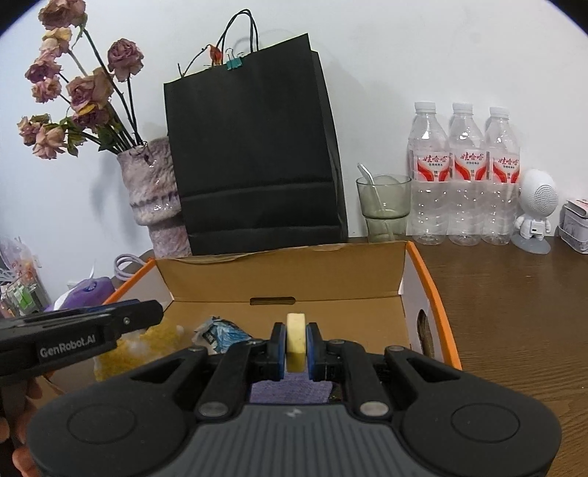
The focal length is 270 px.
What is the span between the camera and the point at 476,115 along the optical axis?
1.044 ft

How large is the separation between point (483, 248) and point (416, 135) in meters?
0.206

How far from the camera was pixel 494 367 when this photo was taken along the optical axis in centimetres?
18.4

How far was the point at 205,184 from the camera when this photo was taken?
39.1 centimetres

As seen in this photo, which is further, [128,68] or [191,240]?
[191,240]

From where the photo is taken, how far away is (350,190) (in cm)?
44.8

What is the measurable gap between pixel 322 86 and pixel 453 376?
355 millimetres

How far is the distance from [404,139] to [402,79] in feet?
0.342

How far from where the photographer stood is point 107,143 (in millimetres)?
384

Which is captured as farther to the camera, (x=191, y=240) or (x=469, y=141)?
(x=191, y=240)

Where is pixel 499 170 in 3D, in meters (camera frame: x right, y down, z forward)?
(0.306, -0.140, 0.306)

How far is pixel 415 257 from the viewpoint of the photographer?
23.4 cm

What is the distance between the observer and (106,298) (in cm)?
31.7

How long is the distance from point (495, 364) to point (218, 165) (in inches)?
16.56

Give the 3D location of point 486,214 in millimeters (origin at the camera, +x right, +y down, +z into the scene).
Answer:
(308, -80, 356)

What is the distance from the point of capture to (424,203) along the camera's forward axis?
0.375m

